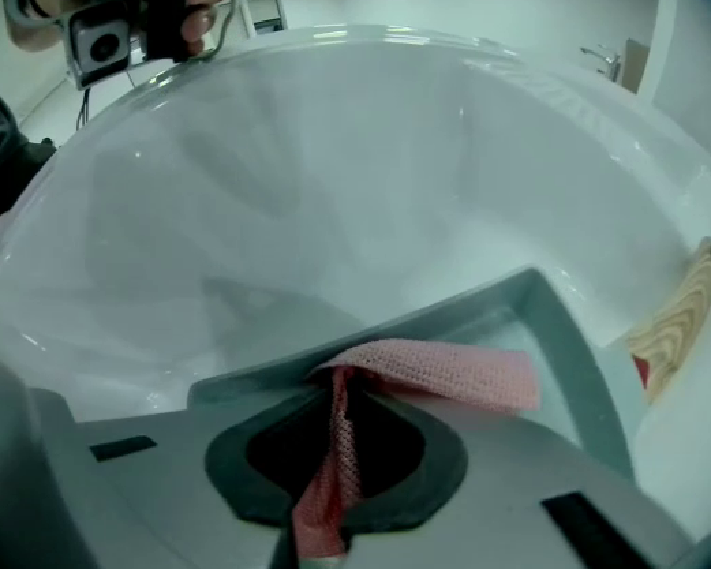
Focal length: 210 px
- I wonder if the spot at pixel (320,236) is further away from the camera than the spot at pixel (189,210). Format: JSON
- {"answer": true}
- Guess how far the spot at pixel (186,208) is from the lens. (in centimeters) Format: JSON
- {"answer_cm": 8.6}
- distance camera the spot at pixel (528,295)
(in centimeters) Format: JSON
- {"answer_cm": 9.9}
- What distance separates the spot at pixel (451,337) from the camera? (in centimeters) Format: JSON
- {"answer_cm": 11.5}
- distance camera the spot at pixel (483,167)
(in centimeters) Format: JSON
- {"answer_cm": 15.2}
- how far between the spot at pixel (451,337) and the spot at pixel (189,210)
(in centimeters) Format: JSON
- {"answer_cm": 16.4}
